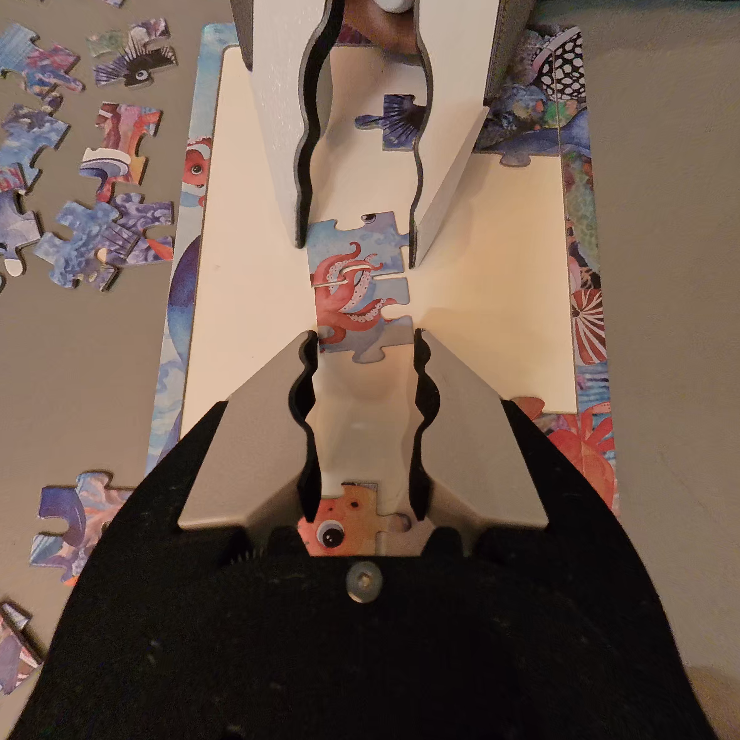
Input: Roughly how far is the point at (36, 519) from the point at (221, 304) in the actual scene?
Output: From the point at (36, 519) to the point at (221, 304) it is 13.0 centimetres.
Input: how far is it the point at (393, 317) to the point at (736, 678)
Output: In the real scene, the point at (393, 317) and the point at (736, 678) are separated by 21.0 centimetres, point to point.
Input: What distance separates the point at (736, 678) from the camera?
Output: Relative to the camera, the point at (736, 678) sits at a depth of 12.9 centimetres.
